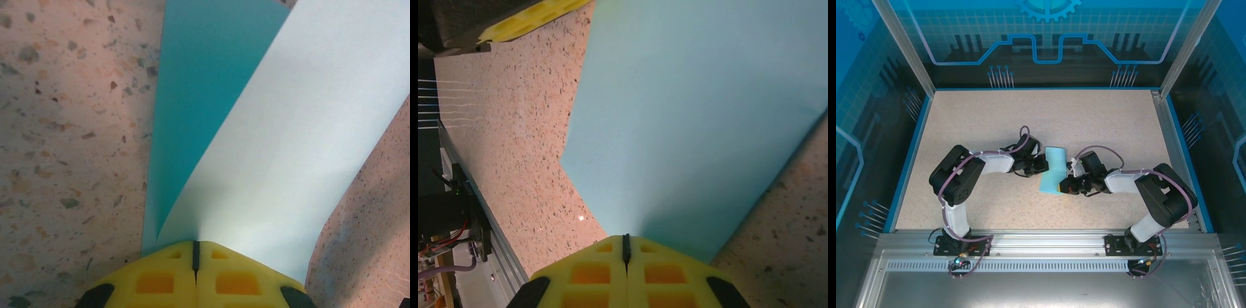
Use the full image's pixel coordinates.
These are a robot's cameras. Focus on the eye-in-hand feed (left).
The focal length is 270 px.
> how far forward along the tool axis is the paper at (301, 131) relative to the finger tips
0.045m
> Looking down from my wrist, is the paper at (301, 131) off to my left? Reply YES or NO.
NO
